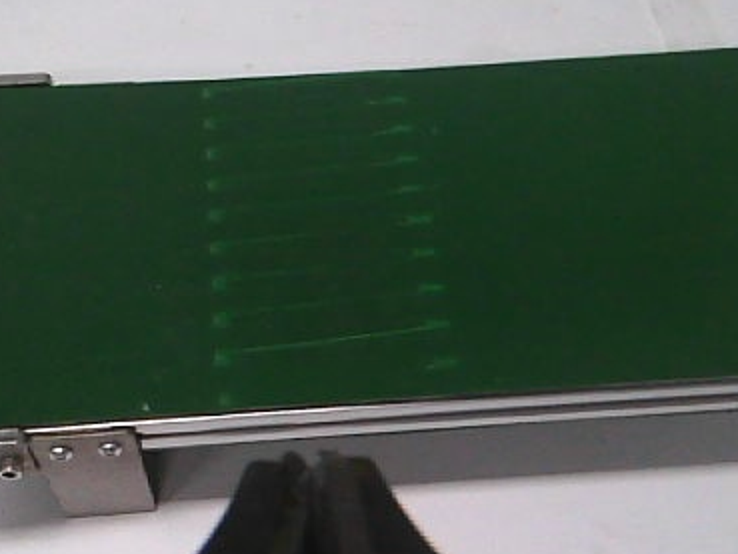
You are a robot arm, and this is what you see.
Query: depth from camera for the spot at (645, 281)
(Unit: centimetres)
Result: 34.8 cm
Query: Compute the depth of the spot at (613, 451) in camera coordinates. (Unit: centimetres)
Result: 38.9 cm
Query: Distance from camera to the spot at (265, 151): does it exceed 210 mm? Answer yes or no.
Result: yes
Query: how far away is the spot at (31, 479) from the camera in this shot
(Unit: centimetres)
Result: 36.5 cm
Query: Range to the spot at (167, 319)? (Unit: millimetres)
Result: 328 mm
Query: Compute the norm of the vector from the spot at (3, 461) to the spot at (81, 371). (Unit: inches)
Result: 1.4 in
